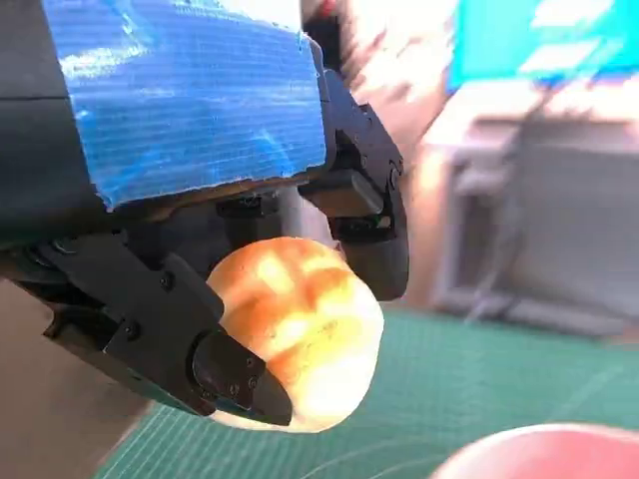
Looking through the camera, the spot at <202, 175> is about 2.5 inches away.
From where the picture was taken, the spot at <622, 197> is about 32.0 inches away.
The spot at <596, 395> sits 12.5 inches from the camera.
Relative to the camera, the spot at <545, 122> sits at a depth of 36.1 inches.
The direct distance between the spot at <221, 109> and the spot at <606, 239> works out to 41.2 inches.
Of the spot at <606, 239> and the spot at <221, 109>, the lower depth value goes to the spot at <221, 109>.
